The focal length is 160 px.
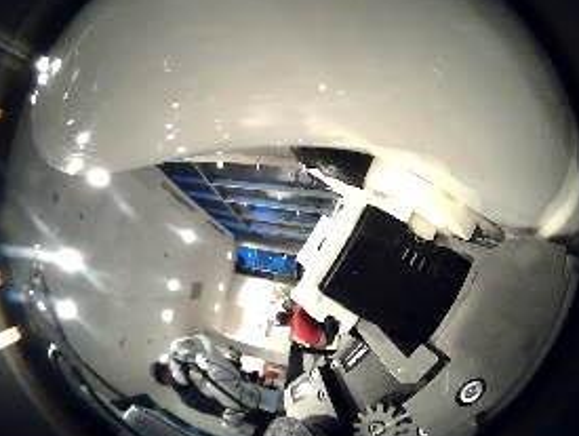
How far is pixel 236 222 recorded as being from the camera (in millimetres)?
5856

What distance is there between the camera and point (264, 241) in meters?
6.660

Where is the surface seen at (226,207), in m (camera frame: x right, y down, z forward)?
(-2.167, -0.335, 5.274)

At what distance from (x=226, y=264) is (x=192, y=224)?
2625 mm

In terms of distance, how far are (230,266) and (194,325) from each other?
2.879m

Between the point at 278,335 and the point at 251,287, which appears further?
the point at 251,287

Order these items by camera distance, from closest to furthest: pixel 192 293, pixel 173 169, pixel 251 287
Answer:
pixel 173 169
pixel 192 293
pixel 251 287

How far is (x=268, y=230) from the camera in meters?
5.864

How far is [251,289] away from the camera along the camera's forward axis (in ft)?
20.287

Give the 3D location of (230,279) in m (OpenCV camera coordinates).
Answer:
(-2.555, 2.674, 6.547)

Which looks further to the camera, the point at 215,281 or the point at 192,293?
the point at 215,281

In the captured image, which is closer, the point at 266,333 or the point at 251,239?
the point at 266,333

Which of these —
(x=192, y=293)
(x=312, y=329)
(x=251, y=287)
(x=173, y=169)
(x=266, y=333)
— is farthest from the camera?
(x=251, y=287)

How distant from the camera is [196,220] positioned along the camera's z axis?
14.902ft

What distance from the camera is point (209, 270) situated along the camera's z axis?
5.197 meters

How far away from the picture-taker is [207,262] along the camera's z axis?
16.727 feet

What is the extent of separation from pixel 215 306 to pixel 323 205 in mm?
5502

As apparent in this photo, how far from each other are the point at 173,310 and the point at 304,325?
3991 mm

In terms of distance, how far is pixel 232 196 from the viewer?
14.285ft

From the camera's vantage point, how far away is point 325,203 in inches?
165.66

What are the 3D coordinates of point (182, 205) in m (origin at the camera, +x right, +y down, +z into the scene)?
(-2.956, -0.295, 3.903)

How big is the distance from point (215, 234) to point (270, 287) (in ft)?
9.654

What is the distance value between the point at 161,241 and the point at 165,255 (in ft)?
1.341
